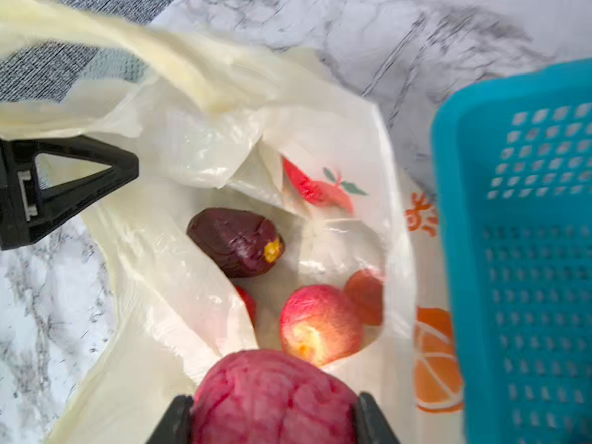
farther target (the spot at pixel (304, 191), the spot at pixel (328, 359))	spot at pixel (304, 191)
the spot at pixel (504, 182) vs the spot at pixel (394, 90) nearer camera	spot at pixel (504, 182)
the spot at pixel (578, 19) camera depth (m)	0.363
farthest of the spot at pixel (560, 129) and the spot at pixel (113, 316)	spot at pixel (113, 316)
